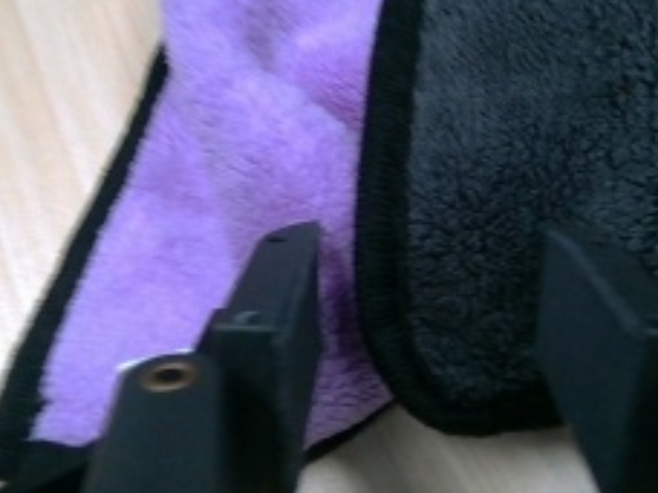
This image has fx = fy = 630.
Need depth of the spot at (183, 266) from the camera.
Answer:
148 mm
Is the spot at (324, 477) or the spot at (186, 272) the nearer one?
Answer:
the spot at (324, 477)
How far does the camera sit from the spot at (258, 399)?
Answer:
70 mm
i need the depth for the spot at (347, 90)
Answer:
131 mm
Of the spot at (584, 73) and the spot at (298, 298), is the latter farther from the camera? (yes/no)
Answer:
no
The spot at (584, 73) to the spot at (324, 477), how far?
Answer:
90 mm
